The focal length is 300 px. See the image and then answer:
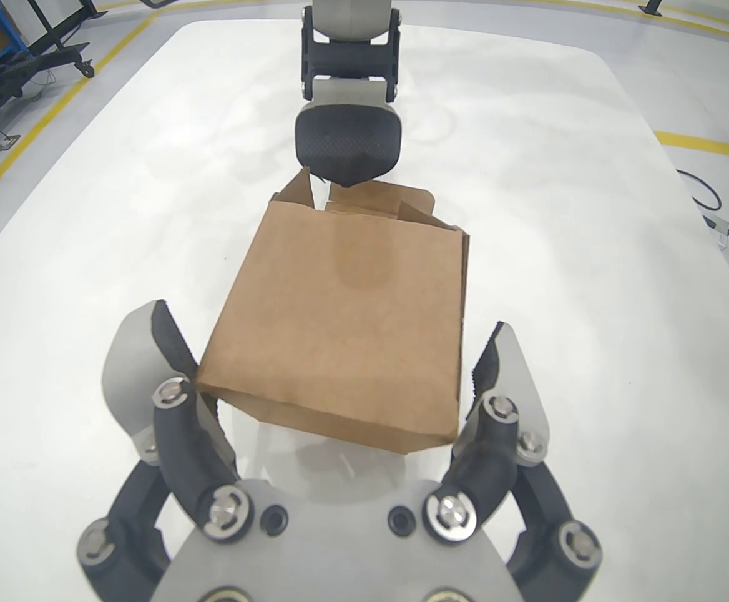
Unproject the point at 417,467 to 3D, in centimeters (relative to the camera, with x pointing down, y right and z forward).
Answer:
(8.5, 2.7, 15.0)

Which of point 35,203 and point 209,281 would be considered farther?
point 35,203

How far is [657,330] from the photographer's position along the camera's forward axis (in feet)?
0.652

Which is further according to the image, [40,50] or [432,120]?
[40,50]

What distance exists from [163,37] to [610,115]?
269.9 centimetres

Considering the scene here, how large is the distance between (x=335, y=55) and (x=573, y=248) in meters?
0.207

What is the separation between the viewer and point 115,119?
0.941 ft

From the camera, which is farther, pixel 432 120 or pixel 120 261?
pixel 432 120

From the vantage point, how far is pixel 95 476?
0.444 ft

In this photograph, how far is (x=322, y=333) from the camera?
0.284 ft

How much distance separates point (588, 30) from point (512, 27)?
522 mm

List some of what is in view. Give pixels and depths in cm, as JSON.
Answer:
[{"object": "carton", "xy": [354, 276], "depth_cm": 9.7}]

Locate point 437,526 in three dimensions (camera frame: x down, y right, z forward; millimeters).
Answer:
(42, 14, 54)

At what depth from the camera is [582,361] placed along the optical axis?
0.185 metres

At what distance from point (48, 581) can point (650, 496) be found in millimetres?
306

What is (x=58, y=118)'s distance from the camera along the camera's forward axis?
4.551 ft

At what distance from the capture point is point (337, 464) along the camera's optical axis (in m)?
0.148

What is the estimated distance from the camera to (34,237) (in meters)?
0.209
